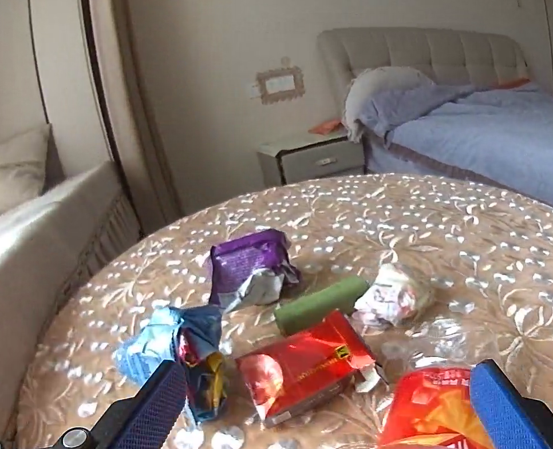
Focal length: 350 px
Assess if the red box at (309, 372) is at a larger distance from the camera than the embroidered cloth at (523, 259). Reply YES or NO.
NO

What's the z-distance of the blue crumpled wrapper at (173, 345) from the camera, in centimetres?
It's about 21.1 centimetres away.

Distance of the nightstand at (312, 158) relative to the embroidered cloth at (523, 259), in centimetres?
It comes to 145.1 centimetres.

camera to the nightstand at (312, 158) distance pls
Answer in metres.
It's about 1.723 metres away.

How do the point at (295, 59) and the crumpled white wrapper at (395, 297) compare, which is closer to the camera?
The crumpled white wrapper at (395, 297) is nearer the lens.

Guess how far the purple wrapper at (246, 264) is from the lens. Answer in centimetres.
Somewhere near 35.7 centimetres.

